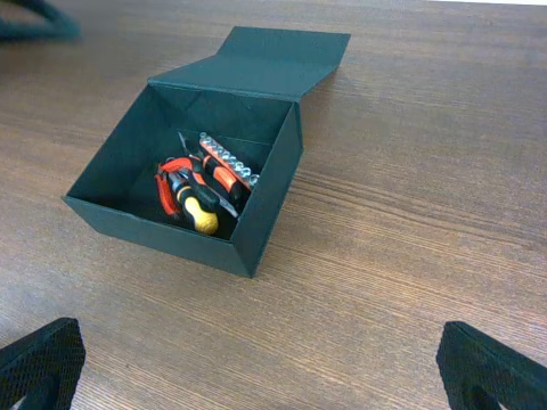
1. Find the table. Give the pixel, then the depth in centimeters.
446,205, 40.2 centimeters
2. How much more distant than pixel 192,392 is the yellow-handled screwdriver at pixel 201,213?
around 6.5 centimeters
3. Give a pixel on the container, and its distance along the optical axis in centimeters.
269,194, 38.5 centimeters
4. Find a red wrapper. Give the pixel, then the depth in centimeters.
not in this picture
